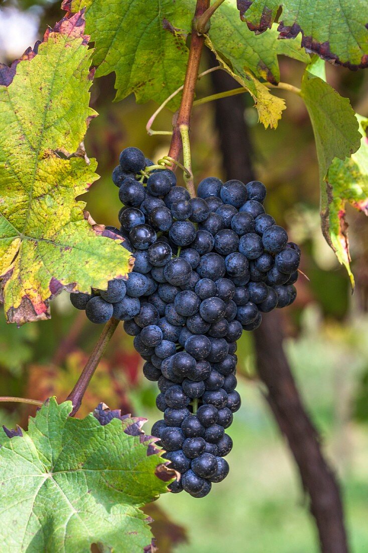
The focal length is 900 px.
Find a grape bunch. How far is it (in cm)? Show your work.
Location: (192, 302)
Edges: (173, 172), (198, 496)
Size in the image = √((198 - 173)² + (496 - 172)²) = 325 px
Actual size ≈ 16.3 cm
Depth = focal length × actual size / size in the image = 900 × 16.3 / 325 = 45.1 cm
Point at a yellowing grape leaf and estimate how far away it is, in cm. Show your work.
Location: (334, 158)
Edges: (319, 68), (352, 284)
Size in the image = √((352 - 319)² + (284 - 68)²) = 219 px
Actual size ≈ 12.6 cm
Depth = focal length × actual size / size in the image = 900 × 12.6 / 219 = 51.8 cm
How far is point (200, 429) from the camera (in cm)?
44.0
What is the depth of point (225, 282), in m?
0.448
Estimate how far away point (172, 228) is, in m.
0.446
